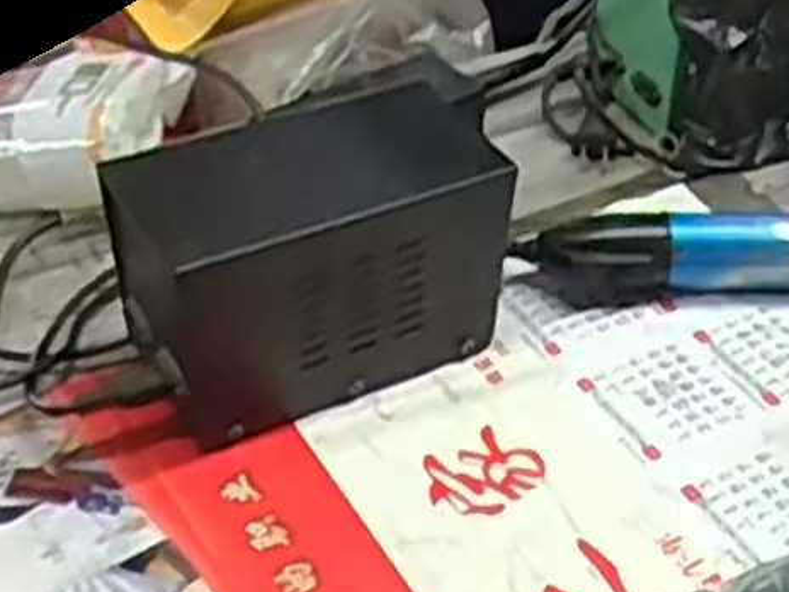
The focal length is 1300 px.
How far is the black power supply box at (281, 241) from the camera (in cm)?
60.6
